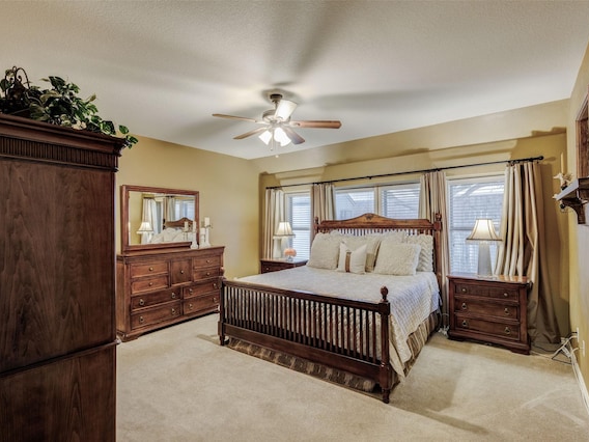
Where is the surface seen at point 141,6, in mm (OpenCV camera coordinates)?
(-918, -1286, 1886)

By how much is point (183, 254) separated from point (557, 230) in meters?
4.73

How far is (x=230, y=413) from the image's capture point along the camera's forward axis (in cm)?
234

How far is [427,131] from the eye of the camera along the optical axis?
13.7 ft

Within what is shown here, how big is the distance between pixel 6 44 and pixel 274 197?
428cm

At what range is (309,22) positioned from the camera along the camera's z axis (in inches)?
79.6

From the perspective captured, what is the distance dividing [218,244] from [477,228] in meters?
4.05

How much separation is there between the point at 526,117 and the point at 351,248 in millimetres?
2546

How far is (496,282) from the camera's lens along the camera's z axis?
341cm

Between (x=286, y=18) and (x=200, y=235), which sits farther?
(x=200, y=235)

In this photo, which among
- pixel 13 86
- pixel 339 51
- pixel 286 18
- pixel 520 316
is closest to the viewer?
pixel 13 86

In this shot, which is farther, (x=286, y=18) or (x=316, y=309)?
(x=316, y=309)

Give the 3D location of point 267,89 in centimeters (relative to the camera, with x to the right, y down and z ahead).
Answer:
(-26, -126, 301)

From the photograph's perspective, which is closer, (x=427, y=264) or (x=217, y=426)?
(x=217, y=426)

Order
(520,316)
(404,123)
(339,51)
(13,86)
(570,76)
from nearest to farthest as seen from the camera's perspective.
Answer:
(13,86), (339,51), (570,76), (520,316), (404,123)

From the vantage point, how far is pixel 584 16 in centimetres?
197

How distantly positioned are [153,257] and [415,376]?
134 inches

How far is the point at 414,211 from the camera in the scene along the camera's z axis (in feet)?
15.2

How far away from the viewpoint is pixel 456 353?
3338mm

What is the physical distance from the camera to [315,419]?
225cm

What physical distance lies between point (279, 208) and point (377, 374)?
13.0ft

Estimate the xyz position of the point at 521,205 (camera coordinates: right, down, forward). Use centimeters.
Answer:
(263, -18, 362)

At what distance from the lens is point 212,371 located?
299 centimetres
